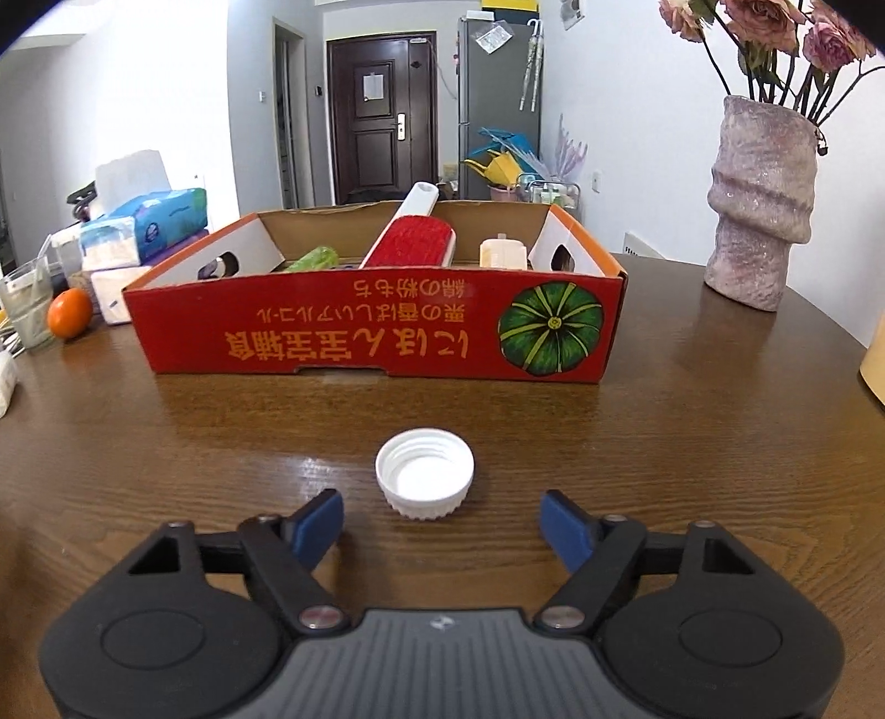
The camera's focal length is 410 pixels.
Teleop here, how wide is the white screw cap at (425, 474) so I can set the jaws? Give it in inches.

I'd say 1.6 inches.

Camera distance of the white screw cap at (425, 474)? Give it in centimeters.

Somewhere near 16.6 centimeters.

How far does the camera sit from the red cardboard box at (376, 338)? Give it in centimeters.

Depth: 22.9 centimeters.

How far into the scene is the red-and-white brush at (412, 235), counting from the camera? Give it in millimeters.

I'd say 275 millimeters.

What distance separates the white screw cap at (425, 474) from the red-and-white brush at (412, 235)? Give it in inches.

Just about 7.2 inches.

